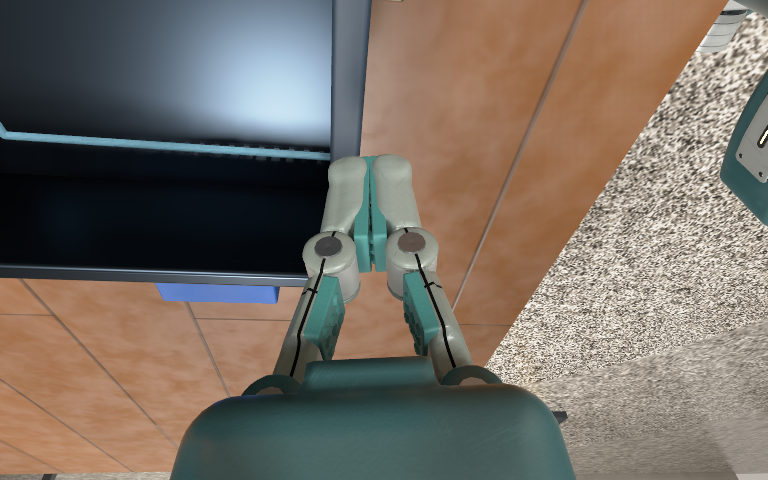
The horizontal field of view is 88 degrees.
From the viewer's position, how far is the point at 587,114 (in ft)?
0.873

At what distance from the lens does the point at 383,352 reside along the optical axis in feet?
1.664

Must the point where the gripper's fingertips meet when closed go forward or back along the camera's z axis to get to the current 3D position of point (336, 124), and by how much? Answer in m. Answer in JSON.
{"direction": "forward", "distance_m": 0.018}

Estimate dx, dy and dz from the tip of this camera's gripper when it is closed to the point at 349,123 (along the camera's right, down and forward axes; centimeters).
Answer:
(-0.8, -2.7, 1.8)

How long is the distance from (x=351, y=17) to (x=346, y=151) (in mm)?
45

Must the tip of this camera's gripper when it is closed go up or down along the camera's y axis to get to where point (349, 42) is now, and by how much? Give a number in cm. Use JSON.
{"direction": "up", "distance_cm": 4.6}

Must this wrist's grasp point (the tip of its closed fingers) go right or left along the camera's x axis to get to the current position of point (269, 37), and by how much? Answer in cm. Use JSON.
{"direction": "left", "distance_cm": 3.2}

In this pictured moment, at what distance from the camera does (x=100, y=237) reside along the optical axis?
0.141 m

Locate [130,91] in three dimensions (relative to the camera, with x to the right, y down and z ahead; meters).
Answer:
(-0.086, -0.050, 0.135)

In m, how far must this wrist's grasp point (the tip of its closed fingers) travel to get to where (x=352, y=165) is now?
0.011

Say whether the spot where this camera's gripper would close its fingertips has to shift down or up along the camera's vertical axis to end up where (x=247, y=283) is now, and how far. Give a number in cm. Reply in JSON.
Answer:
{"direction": "down", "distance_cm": 2.8}

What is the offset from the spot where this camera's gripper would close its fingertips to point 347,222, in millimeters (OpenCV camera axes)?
(-5, 8, -18)

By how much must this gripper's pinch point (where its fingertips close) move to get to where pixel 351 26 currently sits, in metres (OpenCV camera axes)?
(-0.005, -0.049, -0.005)

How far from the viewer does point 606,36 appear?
9.02 inches

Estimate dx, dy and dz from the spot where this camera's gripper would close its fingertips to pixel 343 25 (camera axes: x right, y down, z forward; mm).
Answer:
(-8, -49, -5)

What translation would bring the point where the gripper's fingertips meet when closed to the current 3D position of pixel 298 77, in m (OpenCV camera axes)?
(-0.025, -0.042, 0.014)

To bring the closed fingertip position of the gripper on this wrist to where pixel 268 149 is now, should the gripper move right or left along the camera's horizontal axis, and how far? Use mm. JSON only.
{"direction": "left", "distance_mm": 41}

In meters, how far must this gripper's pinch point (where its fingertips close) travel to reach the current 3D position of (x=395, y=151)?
0.170
